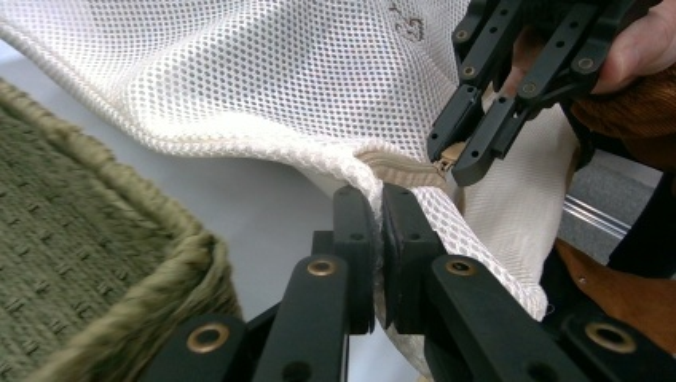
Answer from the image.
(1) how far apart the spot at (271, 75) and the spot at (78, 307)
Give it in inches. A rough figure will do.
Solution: 6 inches
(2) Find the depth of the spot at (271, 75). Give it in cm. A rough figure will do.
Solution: 21 centimeters
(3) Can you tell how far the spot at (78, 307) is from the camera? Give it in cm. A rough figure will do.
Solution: 17 centimeters
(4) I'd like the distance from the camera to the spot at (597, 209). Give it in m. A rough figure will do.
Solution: 1.17 meters
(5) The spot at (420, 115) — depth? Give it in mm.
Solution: 210 millimeters
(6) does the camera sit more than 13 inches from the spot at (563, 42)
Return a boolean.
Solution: false
